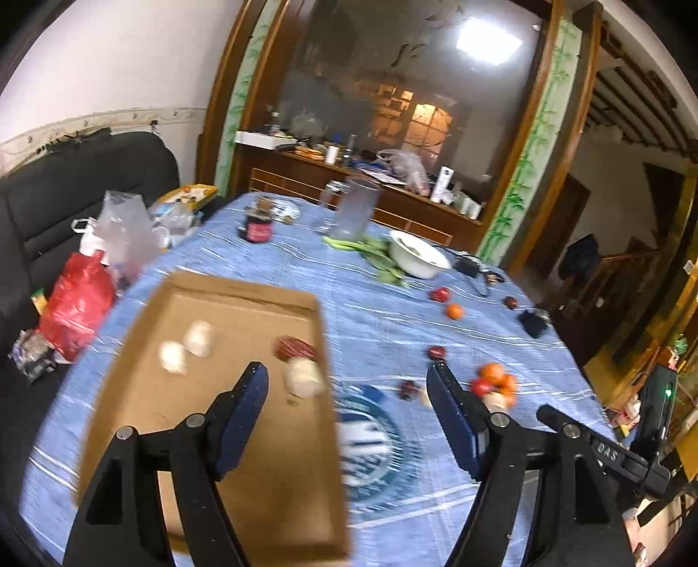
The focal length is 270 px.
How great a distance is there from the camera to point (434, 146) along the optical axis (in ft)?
3.500

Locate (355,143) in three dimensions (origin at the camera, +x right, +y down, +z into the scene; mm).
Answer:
(38, -718, 1141)

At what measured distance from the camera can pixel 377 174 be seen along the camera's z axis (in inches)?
42.16

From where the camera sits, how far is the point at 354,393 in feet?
0.936

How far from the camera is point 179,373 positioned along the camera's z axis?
8.83 inches

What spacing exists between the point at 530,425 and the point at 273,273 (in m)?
0.467

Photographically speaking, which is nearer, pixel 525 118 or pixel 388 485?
pixel 388 485

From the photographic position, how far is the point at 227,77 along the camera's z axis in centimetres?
95.9

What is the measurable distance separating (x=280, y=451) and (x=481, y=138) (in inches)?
53.43

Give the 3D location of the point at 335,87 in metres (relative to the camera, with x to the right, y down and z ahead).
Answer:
(-0.058, -0.994, 1.015)

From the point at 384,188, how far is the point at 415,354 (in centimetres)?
83.9

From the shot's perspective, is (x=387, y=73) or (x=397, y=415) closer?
(x=397, y=415)

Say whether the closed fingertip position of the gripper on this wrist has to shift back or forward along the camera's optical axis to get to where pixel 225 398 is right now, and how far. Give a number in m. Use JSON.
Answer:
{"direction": "back", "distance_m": 0.048}

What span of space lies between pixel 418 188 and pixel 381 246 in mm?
581

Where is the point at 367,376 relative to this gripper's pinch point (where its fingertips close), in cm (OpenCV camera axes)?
(2.4, 6.5, 18.2)

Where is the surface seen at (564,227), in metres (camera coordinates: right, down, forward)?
(3.881, -1.190, 3.538)

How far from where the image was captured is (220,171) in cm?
132.0

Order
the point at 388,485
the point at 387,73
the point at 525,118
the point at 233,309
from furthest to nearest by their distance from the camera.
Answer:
1. the point at 387,73
2. the point at 525,118
3. the point at 233,309
4. the point at 388,485

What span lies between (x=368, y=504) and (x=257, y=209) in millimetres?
474

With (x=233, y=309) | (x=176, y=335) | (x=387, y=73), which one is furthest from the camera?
(x=387, y=73)

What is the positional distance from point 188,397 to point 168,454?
0.606ft

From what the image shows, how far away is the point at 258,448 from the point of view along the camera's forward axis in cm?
19.7

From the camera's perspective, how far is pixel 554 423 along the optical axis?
171mm

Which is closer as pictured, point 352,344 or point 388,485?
point 388,485

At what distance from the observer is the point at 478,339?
0.452 meters

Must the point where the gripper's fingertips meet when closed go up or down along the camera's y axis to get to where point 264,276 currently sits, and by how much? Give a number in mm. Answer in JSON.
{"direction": "up", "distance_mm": 60}

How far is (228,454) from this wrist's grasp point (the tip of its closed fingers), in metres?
0.075
